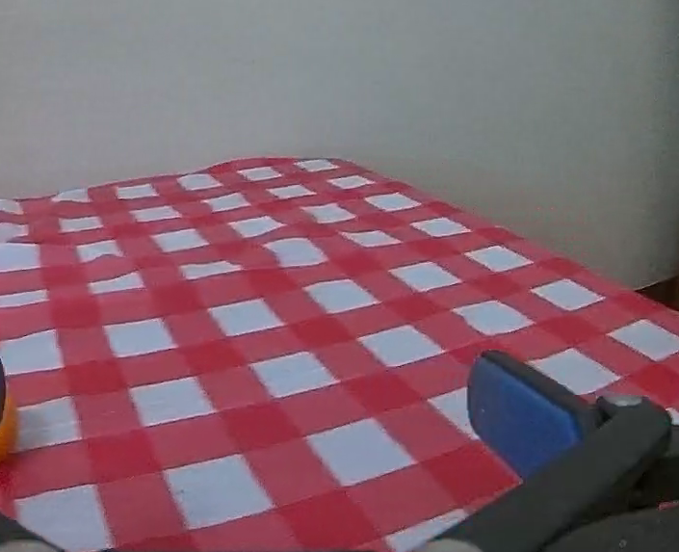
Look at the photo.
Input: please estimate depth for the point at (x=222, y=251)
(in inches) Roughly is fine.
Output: Depth: 17 in.
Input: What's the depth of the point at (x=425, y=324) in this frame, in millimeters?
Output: About 355 mm.
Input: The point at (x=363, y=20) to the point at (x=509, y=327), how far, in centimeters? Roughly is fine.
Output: I'd say 40 cm.
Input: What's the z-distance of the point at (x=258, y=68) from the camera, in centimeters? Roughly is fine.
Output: 62 cm, roughly.
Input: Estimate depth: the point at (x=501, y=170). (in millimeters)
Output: Estimated at 784 mm.
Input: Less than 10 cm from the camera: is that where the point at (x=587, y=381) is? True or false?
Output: false
